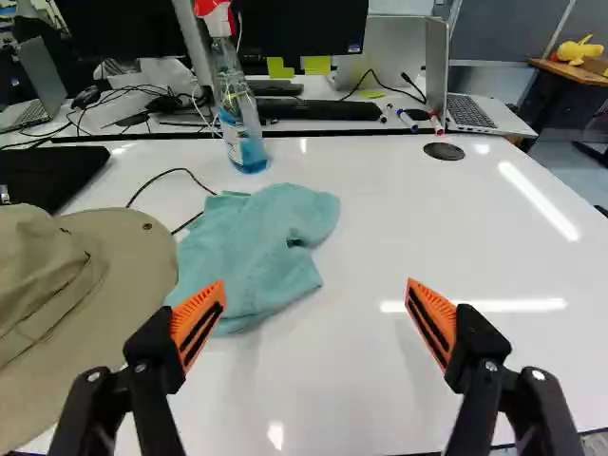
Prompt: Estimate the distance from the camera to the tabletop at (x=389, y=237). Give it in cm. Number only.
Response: 33.3

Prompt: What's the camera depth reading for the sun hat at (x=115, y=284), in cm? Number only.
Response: 25.7

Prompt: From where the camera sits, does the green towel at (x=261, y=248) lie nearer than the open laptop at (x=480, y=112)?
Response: Yes

